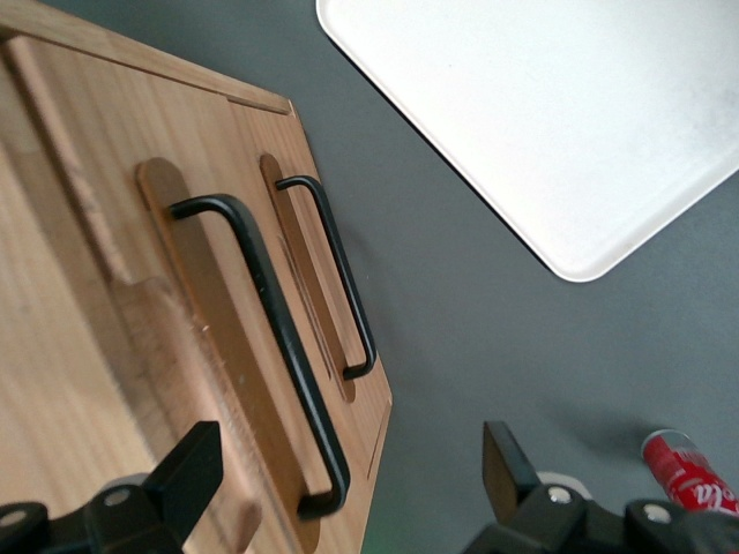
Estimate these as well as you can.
- please estimate depth for point (311, 111)
Report lengths in centimeters. Round it. Don't use digits.
- forty-five centimetres
- Can you tell me which is farther away, point (639, 449) or point (151, 148)?
- point (639, 449)
- what is distance of point (298, 240) to the camera
Report lengths in centimeters. Round it. Don't use digits.
- thirty-five centimetres
- Point (435, 516) is how far from the camera? Report lengths in centimeters. Round it. Don't use digits.
- fifty-six centimetres
- How far into the scene is point (610, 477), counting from the camera? Report lengths in centimeters. Round it. Don't use digits.
- fifty centimetres
- How far into the scene is point (510, 109), counting from the camera? Report lengths in centimeters. Round it. Don't use digits.
- forty-two centimetres
- Point (639, 449) and point (510, 109): distance? Report lengths in centimeters. Round it. Don't use digits.
- forty centimetres
